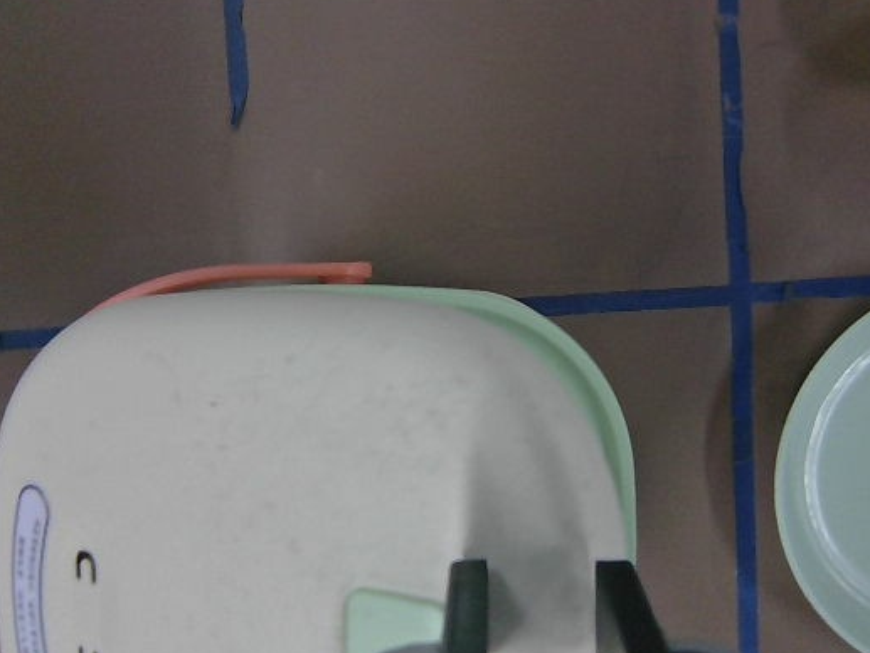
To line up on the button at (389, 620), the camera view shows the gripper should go down.
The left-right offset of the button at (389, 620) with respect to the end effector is 3.4 cm left.
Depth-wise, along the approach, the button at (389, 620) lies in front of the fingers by 2.0 cm.
